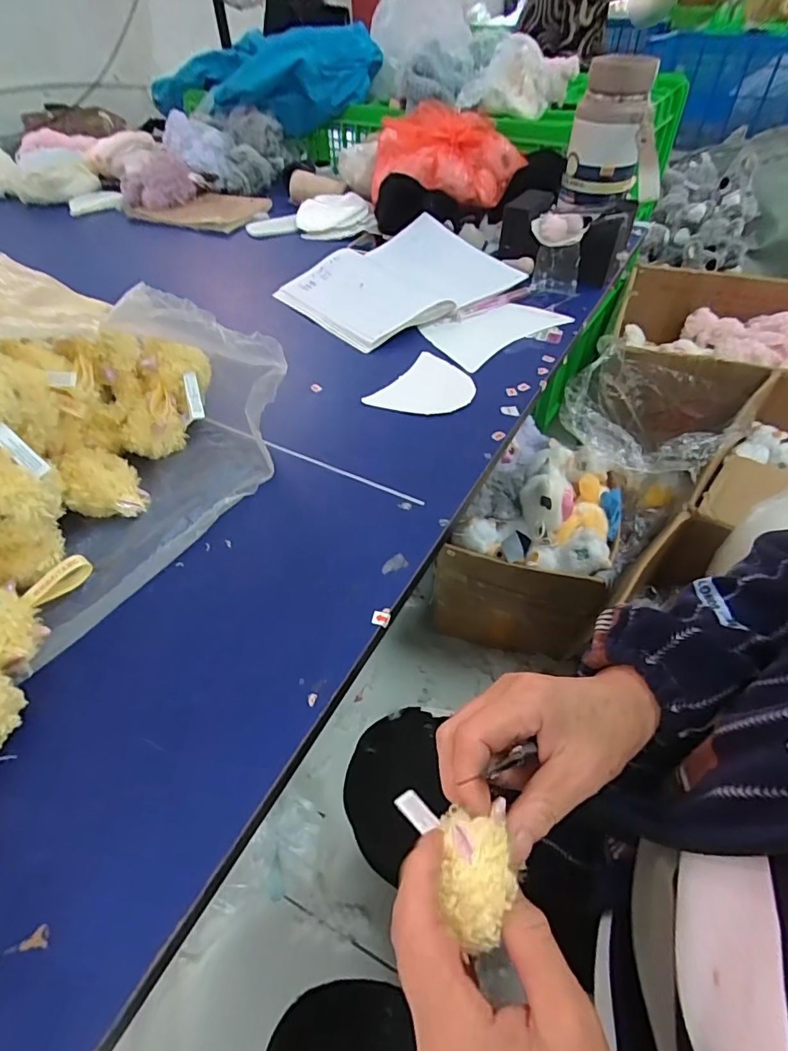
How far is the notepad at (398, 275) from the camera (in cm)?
64.6
